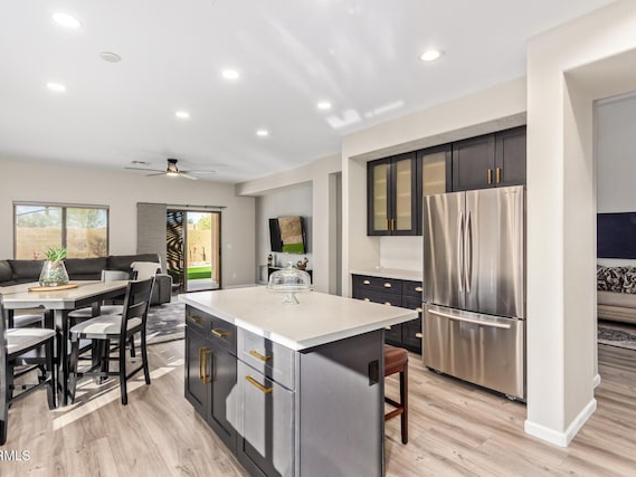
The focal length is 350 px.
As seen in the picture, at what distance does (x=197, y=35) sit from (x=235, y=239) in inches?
275

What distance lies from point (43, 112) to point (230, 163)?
3.07 meters

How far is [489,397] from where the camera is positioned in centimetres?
297

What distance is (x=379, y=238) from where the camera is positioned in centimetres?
491

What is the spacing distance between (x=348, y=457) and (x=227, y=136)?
418 centimetres

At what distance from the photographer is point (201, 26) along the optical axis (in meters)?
2.23

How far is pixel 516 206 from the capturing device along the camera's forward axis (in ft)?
9.18

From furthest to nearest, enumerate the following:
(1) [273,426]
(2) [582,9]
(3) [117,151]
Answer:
(3) [117,151], (2) [582,9], (1) [273,426]

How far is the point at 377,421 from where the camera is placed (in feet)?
6.06

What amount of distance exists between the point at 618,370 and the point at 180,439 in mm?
4101

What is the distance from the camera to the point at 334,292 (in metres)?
6.10

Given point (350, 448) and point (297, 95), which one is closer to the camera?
point (350, 448)

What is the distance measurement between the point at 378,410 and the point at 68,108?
412cm

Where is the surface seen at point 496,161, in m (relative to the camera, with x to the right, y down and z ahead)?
(1.66, -0.72, 3.29)

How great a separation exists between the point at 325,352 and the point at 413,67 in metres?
2.38

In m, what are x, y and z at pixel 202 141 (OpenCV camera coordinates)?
(-1.66, -1.40, 4.97)

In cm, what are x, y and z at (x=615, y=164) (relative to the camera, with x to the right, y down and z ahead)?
(480, -119, 578)

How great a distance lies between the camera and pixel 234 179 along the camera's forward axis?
8150mm

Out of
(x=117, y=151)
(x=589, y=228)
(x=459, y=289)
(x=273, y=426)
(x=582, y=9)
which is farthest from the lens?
(x=117, y=151)

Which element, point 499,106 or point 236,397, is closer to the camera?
point 236,397

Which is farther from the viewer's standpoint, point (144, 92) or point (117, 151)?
point (117, 151)

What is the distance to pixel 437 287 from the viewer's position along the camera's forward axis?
337 cm

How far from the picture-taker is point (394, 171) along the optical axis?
170 inches
